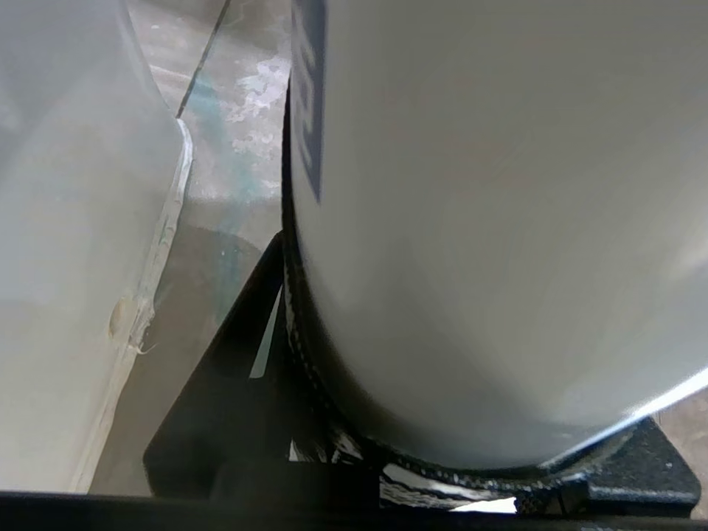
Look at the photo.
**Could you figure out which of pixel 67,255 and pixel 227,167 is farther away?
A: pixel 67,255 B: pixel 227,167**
B

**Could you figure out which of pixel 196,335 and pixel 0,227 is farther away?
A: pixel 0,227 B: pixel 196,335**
B

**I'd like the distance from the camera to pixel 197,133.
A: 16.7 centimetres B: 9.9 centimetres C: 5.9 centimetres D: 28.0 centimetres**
D

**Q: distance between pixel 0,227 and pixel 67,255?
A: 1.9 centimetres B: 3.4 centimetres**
B

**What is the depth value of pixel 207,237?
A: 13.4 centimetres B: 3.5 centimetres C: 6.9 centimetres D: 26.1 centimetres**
D

